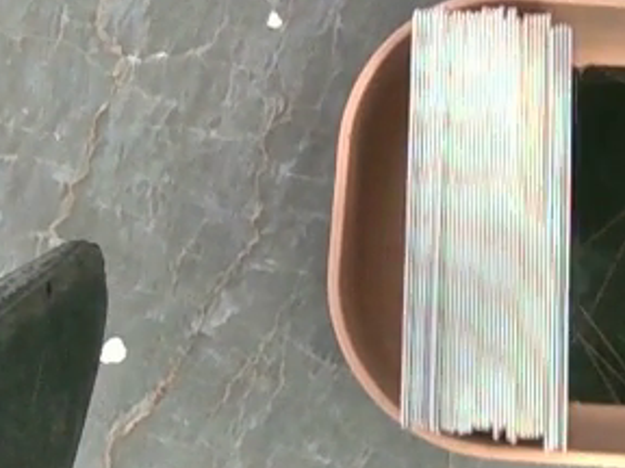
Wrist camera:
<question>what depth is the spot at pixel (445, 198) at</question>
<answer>The camera is 7 inches from the spot at pixel (445, 198).</answer>
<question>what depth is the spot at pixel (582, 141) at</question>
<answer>The camera is 9 inches from the spot at pixel (582, 141).</answer>
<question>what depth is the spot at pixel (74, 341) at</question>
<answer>The camera is 5 inches from the spot at pixel (74, 341).</answer>
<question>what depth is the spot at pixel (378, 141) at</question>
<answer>The camera is 9 inches from the spot at pixel (378, 141).</answer>
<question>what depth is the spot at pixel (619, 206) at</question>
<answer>The camera is 9 inches from the spot at pixel (619, 206).</answer>
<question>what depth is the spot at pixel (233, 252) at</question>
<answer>The camera is 10 inches from the spot at pixel (233, 252).</answer>
